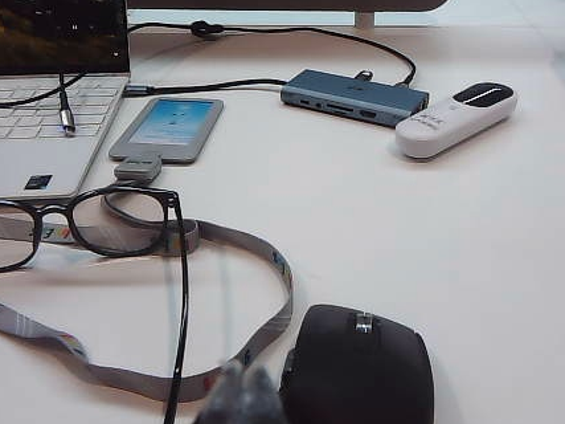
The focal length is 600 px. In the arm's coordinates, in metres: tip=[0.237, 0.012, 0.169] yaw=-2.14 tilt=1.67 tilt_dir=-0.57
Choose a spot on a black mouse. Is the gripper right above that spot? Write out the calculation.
Black mouse: pixel (359, 388)
Going straight down, the gripper lands: below the image
Offset right in the image ≈ 0.023 m
Offset up in the image ≈ 0.091 m
Image right, in the arm's axes = (cos(yaw), sin(yaw)) = (cos(-2.14), sin(-2.14)) = (-0.539, -0.842)
Image up, in the arm's axes = (-sin(yaw), cos(yaw)) = (0.842, -0.539)
Move = offset right · image right + offset up · image up = 0.023 · (-0.539, -0.842) + 0.091 · (0.842, -0.539) = (0.064, -0.068) m
Goal = tip + move = (0.237, 0.012) + (0.064, -0.068) = (0.301, -0.056) m
Length of the move = √(0.064² + (-0.068)²) = 0.093 m
Lined up (within 0.02 m)? 0.093 ≥ 0.02, so no
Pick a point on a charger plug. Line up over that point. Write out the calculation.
Charger plug: pixel (66, 117)
Going straight down, the gripper lands: below the image
Offset right in the image ≈ -0.194 m
Offset up in the image ≈ 0.374 m
Image right, in the arm's axes = (cos(yaw), sin(yaw)) = (cos(-2.14), sin(-2.14)) = (-0.539, -0.842)
Image up, in the arm's axes = (-sin(yaw), cos(yaw)) = (0.842, -0.539)
Move = offset right · image right + offset up · image up = -0.194 · (-0.539, -0.842) + 0.374 · (0.842, -0.539) = (0.419, -0.038) m
Goal = tip + move = (0.237, 0.012) + (0.419, -0.038) = (0.656, -0.026) m
Length of the move = √(0.419² + (-0.038)²) = 0.421 m
Lined up before the move (within 0.02 m)? 0.421 ≥ 0.02, so no
